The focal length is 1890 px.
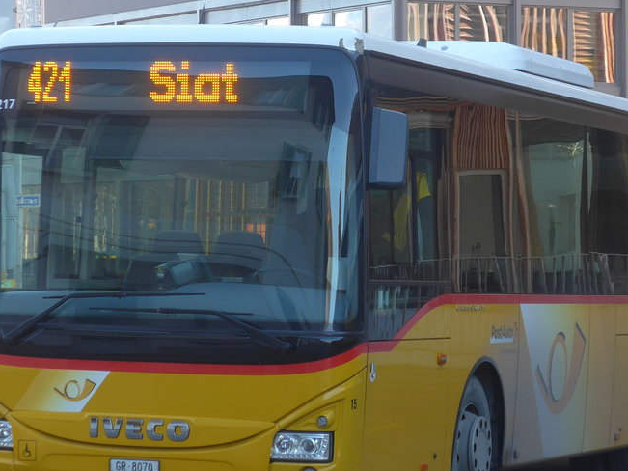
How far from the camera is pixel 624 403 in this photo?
1463 cm

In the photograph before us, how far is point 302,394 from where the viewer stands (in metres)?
10.1

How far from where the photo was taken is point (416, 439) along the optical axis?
35.7 ft

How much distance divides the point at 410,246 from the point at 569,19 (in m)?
28.2

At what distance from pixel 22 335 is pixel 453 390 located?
8.71ft

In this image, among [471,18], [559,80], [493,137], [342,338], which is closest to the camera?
[342,338]

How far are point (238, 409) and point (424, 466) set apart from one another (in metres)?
1.43

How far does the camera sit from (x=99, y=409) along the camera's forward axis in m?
10.4

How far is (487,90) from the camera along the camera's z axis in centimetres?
1220

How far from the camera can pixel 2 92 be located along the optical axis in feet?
35.3

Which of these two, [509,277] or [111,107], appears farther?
[509,277]

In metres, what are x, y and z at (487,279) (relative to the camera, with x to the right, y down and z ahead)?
(1.11, 0.28, 12.07)

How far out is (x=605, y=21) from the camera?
3878 cm

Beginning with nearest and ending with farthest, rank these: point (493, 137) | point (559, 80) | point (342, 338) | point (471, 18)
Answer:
point (342, 338)
point (493, 137)
point (559, 80)
point (471, 18)

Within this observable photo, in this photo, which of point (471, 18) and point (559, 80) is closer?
point (559, 80)

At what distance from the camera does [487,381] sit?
12.2 m

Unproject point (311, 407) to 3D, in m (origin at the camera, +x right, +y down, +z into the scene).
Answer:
(-0.02, 0.92, 10.09)

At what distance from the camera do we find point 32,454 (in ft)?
34.5

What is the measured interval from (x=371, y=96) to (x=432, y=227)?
3.70 ft

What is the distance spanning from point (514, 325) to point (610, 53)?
27223 millimetres

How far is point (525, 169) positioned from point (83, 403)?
386cm

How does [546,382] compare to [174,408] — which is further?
[546,382]

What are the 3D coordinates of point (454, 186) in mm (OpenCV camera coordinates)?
(868, -300, 11628)
